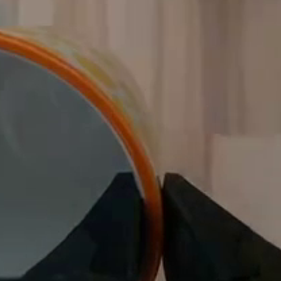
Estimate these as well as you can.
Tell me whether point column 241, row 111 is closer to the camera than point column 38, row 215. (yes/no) no
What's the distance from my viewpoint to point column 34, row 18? 10.9 inches
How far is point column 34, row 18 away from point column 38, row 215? 6.8 inches
